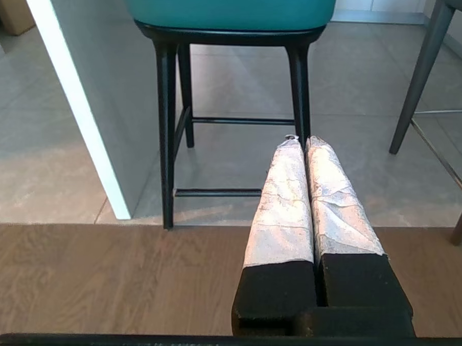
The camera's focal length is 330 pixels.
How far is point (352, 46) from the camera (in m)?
2.04
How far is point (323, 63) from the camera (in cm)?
183.0
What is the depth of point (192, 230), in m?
0.93
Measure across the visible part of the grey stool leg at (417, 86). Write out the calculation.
Physical size ≈ 50.9 cm
Opposite edges: (396, 154), (445, 4)
Apparent size = √((445 − 396)² + (154 − 4)²) = 158 px
